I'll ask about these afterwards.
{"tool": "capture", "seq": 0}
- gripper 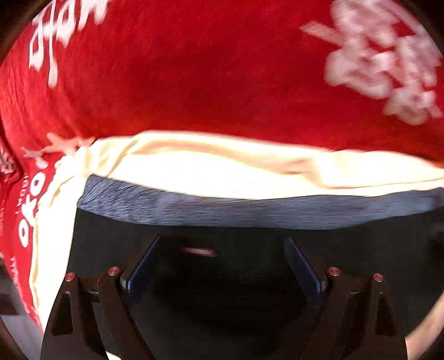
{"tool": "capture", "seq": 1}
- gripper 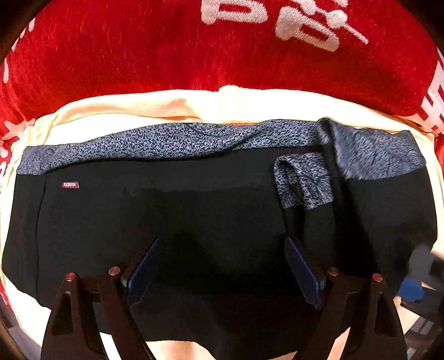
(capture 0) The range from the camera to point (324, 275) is 66 mm.
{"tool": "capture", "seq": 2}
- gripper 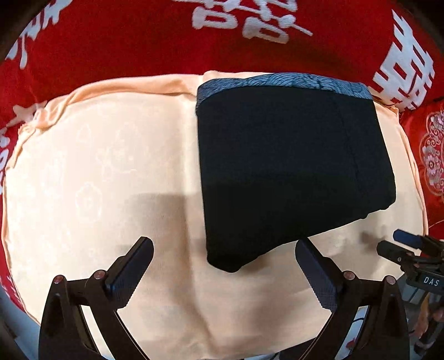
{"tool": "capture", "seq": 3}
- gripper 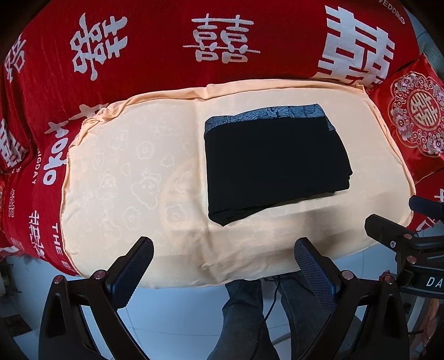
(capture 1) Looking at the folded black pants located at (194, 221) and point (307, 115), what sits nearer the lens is the folded black pants located at (194, 221).
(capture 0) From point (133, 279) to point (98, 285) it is 20 mm.
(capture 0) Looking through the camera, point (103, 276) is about 63 mm away.
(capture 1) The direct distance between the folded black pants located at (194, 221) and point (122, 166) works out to 81 mm.
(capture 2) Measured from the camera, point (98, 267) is 155 mm away.
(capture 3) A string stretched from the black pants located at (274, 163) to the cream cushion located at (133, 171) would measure 303 mm.
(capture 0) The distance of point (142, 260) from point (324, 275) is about 97 mm.
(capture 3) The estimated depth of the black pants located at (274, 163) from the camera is 279 mm.
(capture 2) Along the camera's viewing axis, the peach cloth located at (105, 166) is 180 mm out.
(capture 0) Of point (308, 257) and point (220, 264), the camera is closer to point (308, 257).
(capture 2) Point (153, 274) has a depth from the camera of 171 mm.
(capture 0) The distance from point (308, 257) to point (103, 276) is 110 mm.
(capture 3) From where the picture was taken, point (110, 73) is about 300 mm away.
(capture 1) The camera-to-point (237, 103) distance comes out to 151 mm.
